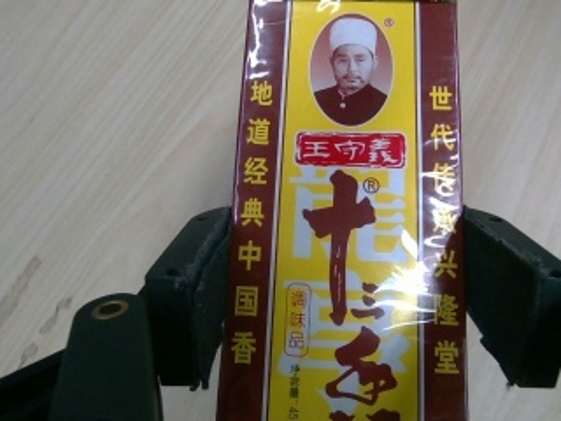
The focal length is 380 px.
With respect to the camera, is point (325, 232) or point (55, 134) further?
point (55, 134)

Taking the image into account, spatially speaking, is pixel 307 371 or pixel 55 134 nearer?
pixel 307 371

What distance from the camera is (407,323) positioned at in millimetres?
78

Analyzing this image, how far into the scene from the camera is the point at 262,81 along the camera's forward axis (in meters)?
0.092

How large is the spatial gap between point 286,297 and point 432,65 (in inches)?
2.51

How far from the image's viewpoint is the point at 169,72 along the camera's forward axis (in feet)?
0.687

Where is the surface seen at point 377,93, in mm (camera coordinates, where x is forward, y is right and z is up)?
(88, 23, 27)

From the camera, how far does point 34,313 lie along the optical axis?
0.181 m

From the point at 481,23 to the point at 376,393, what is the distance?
19.2 centimetres

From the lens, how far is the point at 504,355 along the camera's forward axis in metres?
0.070

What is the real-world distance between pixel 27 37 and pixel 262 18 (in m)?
0.207

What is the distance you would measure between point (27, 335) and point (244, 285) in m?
0.147

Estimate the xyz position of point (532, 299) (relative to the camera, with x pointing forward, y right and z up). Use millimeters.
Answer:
(61, 43, -15)

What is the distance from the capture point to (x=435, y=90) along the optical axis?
87mm

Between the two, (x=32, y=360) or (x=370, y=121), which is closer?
(x=370, y=121)

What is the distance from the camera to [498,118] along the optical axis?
0.557ft

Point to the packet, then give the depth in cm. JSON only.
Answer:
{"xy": [346, 211], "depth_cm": 8.4}

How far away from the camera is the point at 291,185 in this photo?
3.40 inches
